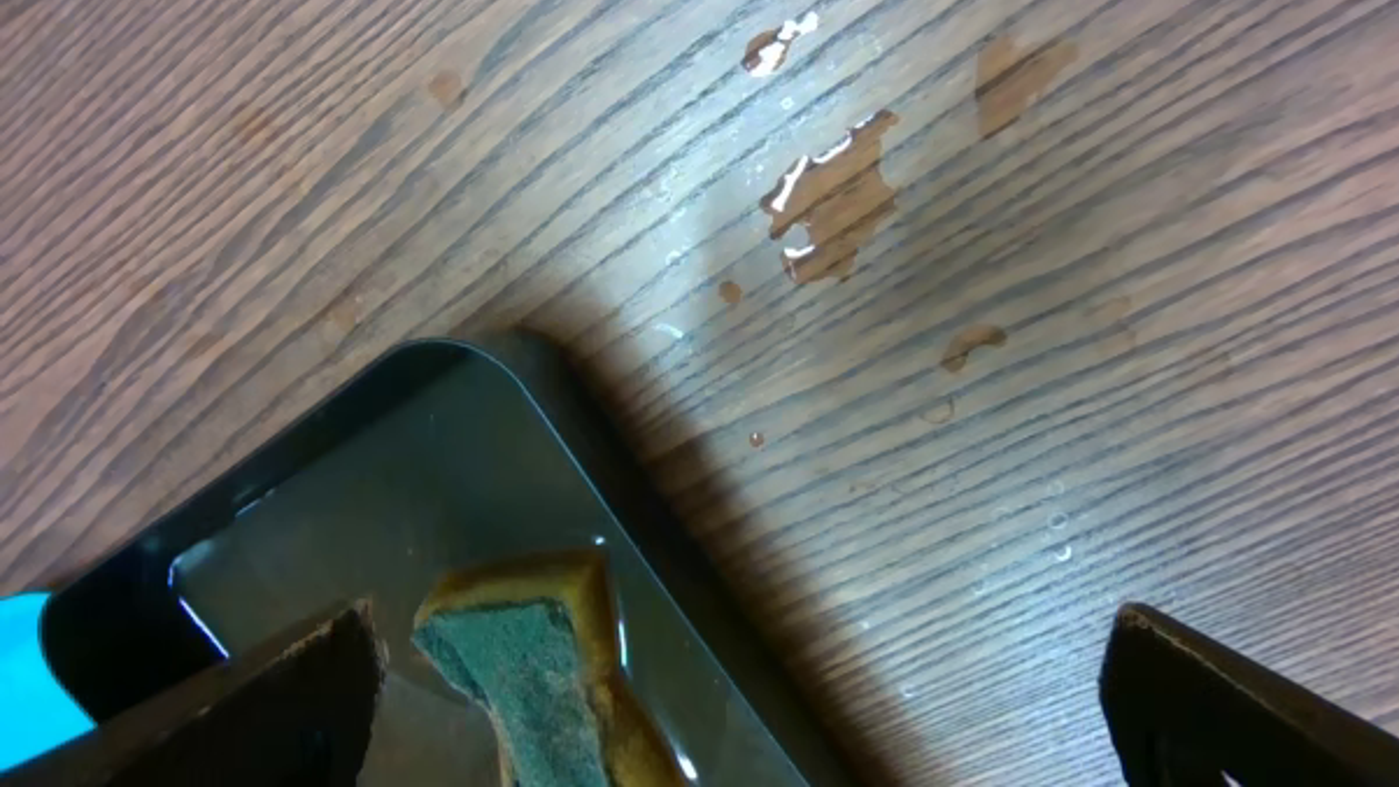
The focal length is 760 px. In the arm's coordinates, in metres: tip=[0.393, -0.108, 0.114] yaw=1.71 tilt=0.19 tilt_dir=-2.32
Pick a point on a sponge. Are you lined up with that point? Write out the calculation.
Sponge: pixel (524, 662)
Going straight down, the gripper lands at: (793, 371)
Gap right in the picture ~ -0.073 m
Gap up in the picture ~ -0.081 m
Picture right, in the arm's axes = (cos(yaw), sin(yaw)) = (cos(1.71), sin(1.71)) = (-0.139, 0.990)
Picture up, in the arm's axes = (-sin(yaw), cos(yaw)) = (-0.990, -0.139)
Move = gap right * picture right + gap up * picture up = -0.073 * (-0.139, 0.990) + (-0.081) * (-0.990, -0.139) = (0.090, -0.061) m
Target = tip + move = (0.393, -0.108) + (0.090, -0.061) = (0.483, -0.169) m
Length of the move = sqrt(0.090**2 + (-0.061)**2) = 0.109 m
Lined up (within 0.02 m)? 0.109 >= 0.02, so no
